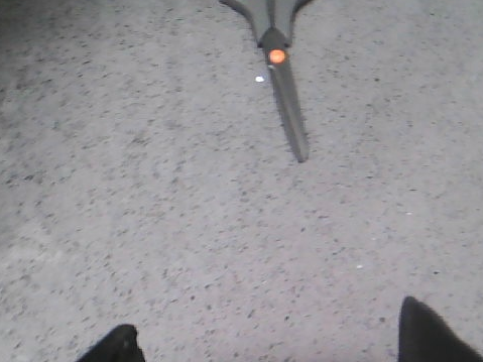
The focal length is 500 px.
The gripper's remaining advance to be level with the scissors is 0.288 meters.
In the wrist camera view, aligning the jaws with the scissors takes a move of 0.002 meters left and 0.087 meters up.
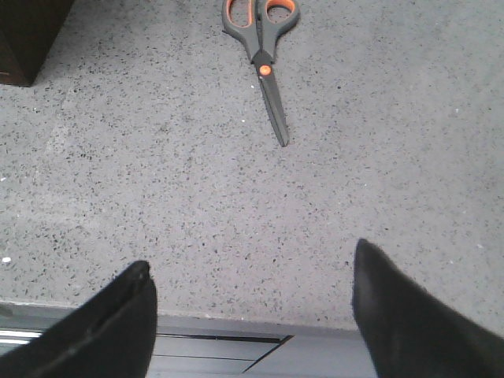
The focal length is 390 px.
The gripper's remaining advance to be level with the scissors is 0.307 meters.
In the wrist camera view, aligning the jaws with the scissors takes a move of 0.005 meters right and 0.069 meters up.
